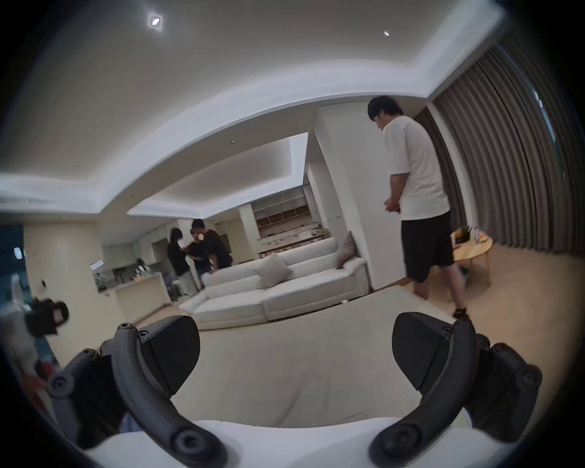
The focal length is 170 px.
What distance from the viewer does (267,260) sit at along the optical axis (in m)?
2.498

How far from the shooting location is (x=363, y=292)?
1.918m

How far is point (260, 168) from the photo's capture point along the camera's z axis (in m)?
4.096

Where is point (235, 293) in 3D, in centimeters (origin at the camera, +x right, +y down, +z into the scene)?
(-89.2, 93.3, 255.1)

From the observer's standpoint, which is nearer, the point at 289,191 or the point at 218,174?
the point at 218,174

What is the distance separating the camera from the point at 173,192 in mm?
3494

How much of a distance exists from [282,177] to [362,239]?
13.495ft

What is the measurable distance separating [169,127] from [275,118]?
1.356 metres

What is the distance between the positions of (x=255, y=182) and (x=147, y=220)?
11.102 feet

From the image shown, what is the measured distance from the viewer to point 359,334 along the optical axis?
0.726 metres

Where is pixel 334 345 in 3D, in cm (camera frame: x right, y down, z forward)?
(20.1, 53.2, 71.0)

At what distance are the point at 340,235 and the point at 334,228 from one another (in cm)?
22.3

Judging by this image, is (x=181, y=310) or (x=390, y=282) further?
(x=181, y=310)

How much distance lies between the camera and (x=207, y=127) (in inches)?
65.21

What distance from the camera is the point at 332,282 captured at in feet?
6.347

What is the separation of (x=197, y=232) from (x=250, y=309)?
166.8 cm

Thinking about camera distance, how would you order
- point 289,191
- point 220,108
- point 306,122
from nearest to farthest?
1. point 220,108
2. point 306,122
3. point 289,191

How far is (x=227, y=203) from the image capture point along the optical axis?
230.11 inches

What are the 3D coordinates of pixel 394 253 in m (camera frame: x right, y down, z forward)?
(1.186, 0.218, 1.784)

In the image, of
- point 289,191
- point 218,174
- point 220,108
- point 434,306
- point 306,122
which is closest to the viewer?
point 434,306

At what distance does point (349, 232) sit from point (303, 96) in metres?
1.842

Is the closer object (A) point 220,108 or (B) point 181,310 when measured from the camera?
(A) point 220,108

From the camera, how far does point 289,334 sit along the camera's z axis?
92.7 centimetres
